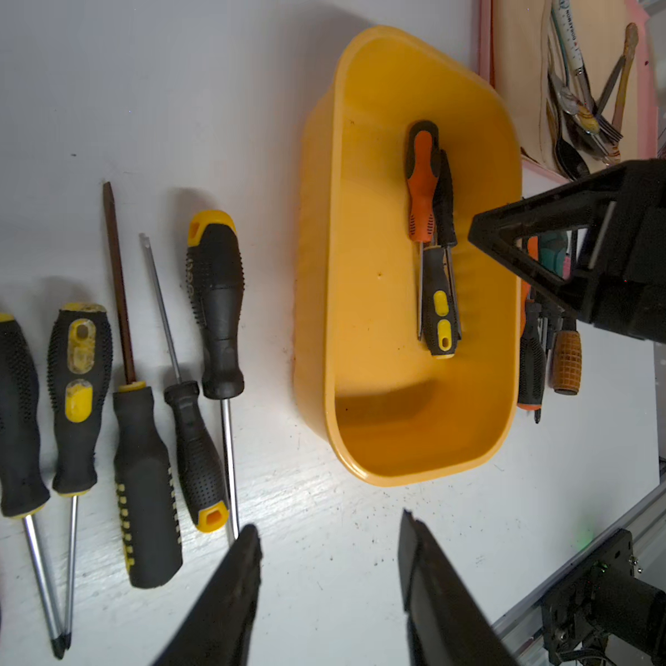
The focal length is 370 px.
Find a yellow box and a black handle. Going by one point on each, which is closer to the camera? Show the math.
Yellow box: at (413, 414), depth ≈ 29.7 cm
Black handle: at (146, 507), depth ≈ 17.8 cm
Compare the depths: 17.8 < 29.7
Closer to the camera: black handle
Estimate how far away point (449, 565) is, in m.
0.077
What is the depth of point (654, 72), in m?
0.158
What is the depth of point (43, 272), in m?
0.178
